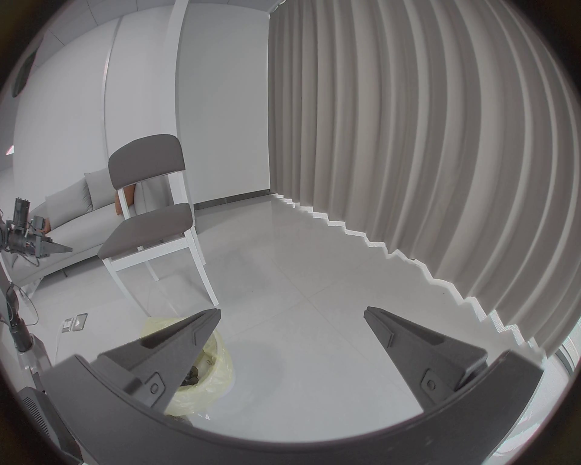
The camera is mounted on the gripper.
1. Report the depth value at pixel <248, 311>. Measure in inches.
Approximately 26.5 in.
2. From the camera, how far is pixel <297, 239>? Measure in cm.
It's 123.9 cm away.
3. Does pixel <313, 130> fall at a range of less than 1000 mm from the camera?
no
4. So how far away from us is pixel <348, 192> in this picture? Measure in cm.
I'd estimate 121.2 cm.
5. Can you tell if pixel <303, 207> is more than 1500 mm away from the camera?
yes
